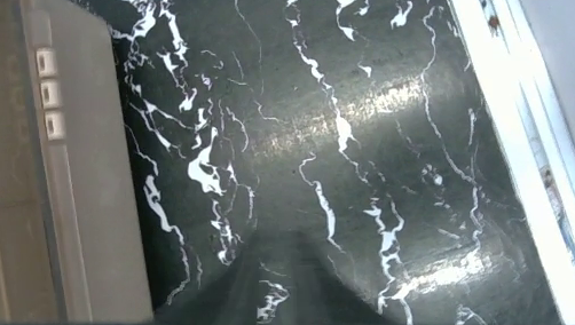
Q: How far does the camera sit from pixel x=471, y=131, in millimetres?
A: 392 mm
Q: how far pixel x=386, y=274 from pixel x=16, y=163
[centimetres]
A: 29 cm
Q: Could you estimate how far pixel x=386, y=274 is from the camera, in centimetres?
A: 41 cm
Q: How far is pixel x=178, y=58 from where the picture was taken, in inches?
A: 17 in
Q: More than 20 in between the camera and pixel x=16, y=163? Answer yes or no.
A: No
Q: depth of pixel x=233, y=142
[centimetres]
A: 43 cm
